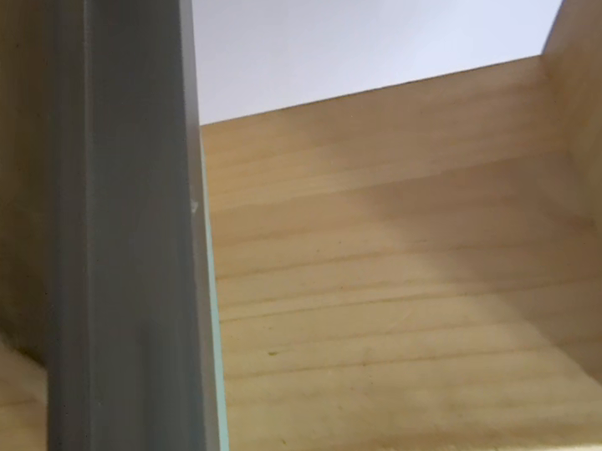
In terms of distance from the camera, does the surface at column 126, row 306 exceed the surface at column 297, row 149? Reply YES or NO.
Answer: NO
Range to the surface at column 119, row 449?
Answer: It's about 7.3 centimeters away.
If I'm looking through this camera, how far away is the surface at column 294, row 47?
Answer: The surface at column 294, row 47 sits about 50.2 centimeters away.
From the camera's point of view, which is nearer: the surface at column 329, row 383 or the surface at column 191, row 377?
Answer: Should be the surface at column 191, row 377.
What's the distance from my viewpoint to the surface at column 180, row 438?
Answer: The surface at column 180, row 438 sits about 7.5 centimeters away.
